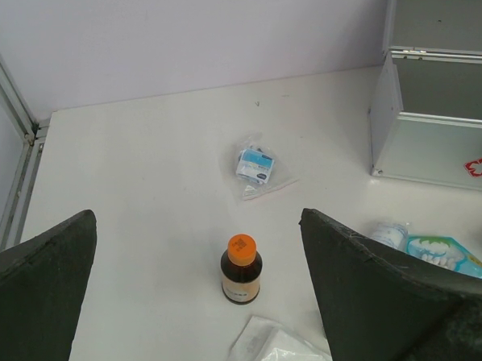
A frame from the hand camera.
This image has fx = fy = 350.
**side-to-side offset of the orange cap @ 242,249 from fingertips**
right 0.040 m

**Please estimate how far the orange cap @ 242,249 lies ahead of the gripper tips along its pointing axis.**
0.081 m

